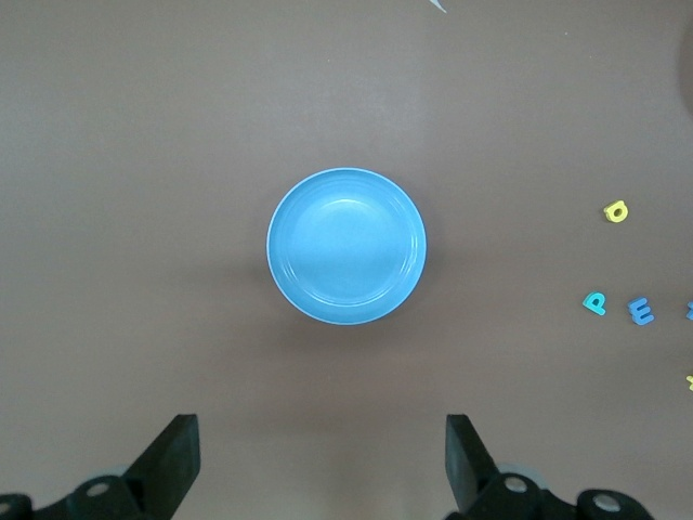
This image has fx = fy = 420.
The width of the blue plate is 20 cm.
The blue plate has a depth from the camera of 54 cm.
